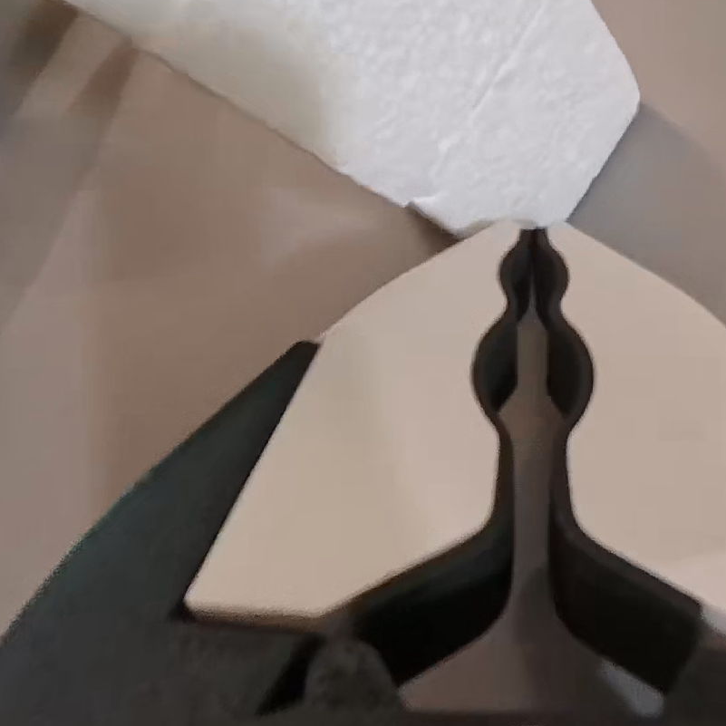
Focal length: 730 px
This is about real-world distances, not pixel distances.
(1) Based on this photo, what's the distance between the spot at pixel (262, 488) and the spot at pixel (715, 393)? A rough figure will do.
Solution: Going straight from the spot at pixel (262, 488) to the spot at pixel (715, 393) covers 5 cm.
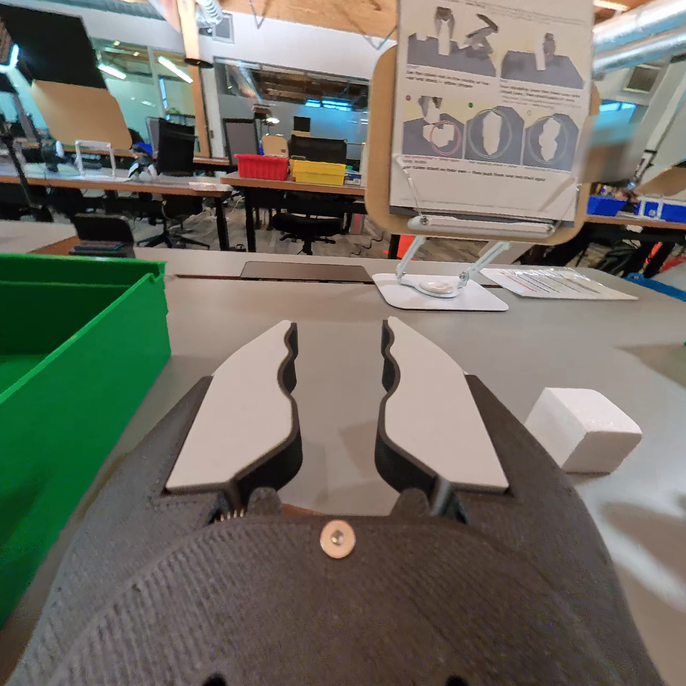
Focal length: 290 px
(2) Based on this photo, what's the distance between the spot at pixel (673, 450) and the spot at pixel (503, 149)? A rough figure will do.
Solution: Going straight from the spot at pixel (673, 450) to the spot at pixel (503, 149) covers 40 cm.
